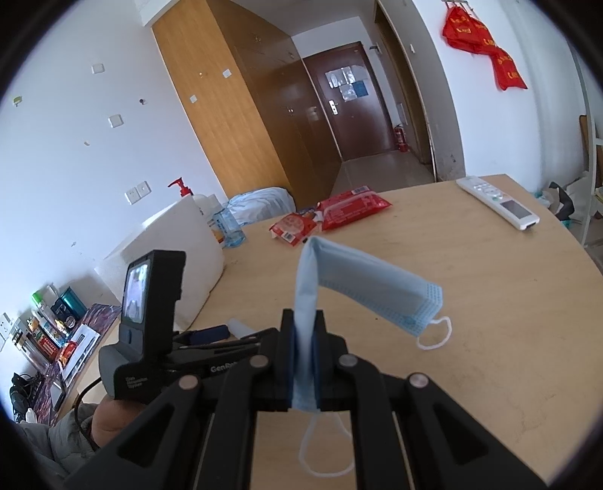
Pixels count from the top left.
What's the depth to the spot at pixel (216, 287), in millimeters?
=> 389 millimeters
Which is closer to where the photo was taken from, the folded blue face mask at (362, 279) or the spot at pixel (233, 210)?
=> The folded blue face mask at (362, 279)
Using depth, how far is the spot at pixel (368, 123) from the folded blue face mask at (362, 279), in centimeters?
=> 400.5 centimeters
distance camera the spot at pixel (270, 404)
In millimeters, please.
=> 63 millimeters
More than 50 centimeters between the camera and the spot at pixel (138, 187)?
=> Yes
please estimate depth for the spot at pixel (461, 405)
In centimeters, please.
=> 11.5 centimeters
